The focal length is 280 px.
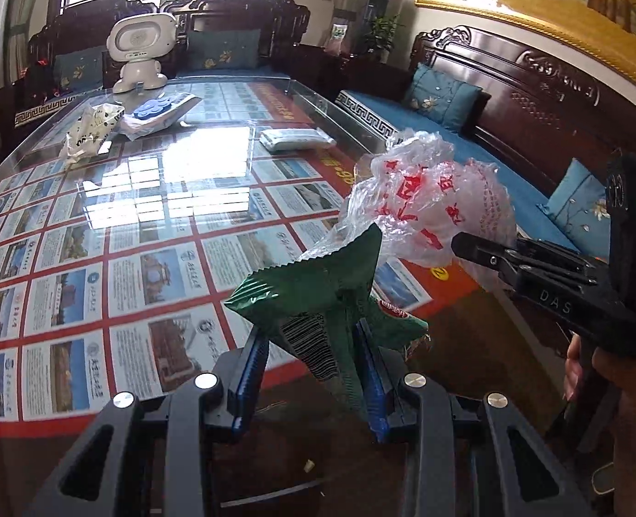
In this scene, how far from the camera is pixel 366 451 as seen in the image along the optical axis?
6.50 inches

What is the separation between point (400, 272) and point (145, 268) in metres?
0.267

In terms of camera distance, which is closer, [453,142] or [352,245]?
[352,245]

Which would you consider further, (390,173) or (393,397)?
(390,173)

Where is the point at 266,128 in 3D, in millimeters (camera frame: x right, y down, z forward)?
(-106, -272, 543)

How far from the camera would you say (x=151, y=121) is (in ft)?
1.380

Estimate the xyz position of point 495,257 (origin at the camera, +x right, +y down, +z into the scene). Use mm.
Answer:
(113, -1, 156)

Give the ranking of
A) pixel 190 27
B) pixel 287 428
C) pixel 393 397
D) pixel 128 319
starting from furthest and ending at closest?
pixel 190 27 > pixel 128 319 > pixel 287 428 > pixel 393 397

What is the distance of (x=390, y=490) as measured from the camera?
0.473 feet

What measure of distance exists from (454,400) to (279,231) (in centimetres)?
26.5

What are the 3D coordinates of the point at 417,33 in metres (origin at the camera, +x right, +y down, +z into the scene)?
(0.723, -1.601, 1.458)

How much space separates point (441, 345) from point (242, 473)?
0.204 m

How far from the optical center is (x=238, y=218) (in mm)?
315

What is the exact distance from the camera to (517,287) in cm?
13.0

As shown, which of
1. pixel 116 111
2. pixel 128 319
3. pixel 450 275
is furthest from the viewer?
pixel 116 111

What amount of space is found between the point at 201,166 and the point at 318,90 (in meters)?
1.459

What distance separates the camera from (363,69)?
1379mm

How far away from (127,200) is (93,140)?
190mm

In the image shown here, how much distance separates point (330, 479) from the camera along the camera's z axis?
14.7cm

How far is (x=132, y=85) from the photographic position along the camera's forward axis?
0.693m

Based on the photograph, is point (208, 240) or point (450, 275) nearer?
point (208, 240)

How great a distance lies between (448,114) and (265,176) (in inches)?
53.29

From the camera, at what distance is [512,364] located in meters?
0.240
